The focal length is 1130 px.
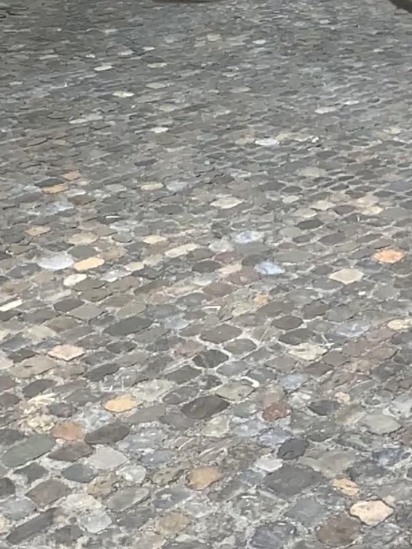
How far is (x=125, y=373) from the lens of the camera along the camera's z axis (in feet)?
10.4

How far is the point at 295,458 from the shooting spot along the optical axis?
2.73 meters

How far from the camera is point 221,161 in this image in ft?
16.3

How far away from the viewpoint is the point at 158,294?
3665mm

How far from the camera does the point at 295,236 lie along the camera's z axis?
13.7ft

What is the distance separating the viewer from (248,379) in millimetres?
3119

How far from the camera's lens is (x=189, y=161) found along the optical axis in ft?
16.3

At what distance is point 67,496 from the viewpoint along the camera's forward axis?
259 cm

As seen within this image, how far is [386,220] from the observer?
14.3 ft
